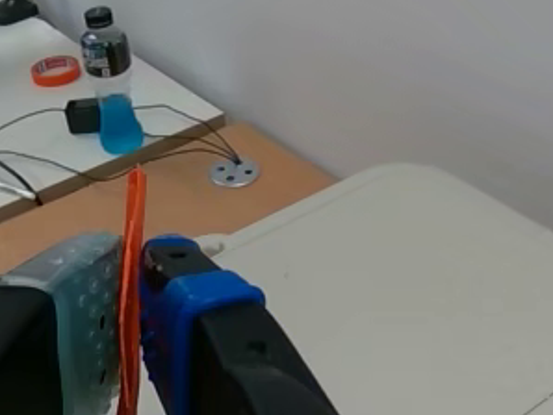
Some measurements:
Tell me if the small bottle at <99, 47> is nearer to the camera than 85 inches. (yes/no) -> Yes
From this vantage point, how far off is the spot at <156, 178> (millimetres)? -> 1094 millimetres
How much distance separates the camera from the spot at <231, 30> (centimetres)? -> 113.1 centimetres
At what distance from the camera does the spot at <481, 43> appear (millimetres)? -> 766 millimetres
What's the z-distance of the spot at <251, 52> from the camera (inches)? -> 43.6 inches
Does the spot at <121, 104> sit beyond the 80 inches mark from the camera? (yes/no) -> No
